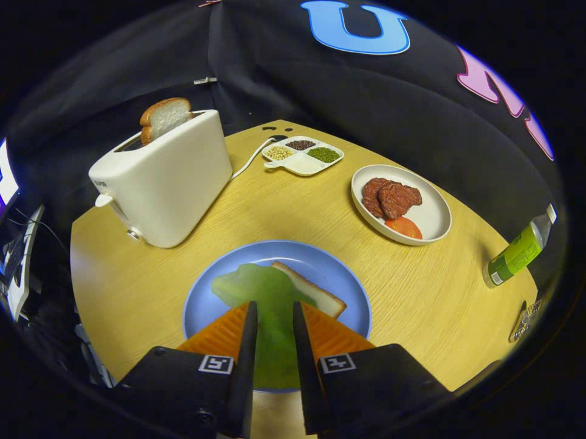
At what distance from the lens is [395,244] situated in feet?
0.91

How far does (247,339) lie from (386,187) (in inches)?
13.11

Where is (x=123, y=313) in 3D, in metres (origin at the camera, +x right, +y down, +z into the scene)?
(-0.239, 0.153, 0.175)

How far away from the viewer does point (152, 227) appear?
214 mm

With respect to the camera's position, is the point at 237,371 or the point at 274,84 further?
the point at 274,84

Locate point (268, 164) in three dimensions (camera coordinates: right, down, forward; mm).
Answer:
(-46, -125, 379)

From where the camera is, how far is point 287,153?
0.42 m

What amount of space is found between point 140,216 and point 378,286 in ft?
1.05

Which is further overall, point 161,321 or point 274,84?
point 274,84

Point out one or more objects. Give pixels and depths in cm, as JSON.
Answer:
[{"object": "toaster", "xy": [165, 180], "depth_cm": 20.2}, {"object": "bread", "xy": [318, 294], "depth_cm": 19.8}, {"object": "blue plate", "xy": [326, 259], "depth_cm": 22.4}, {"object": "greens", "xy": [265, 291], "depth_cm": 16.4}]

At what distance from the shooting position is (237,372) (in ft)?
0.18

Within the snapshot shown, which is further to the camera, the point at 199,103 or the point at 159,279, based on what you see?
the point at 199,103

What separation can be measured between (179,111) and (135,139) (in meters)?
0.08

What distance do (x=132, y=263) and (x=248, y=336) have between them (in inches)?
10.78

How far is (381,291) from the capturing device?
0.23 m

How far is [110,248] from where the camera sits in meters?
0.25

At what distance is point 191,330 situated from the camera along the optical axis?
16.0cm

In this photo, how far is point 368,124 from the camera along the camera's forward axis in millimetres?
480
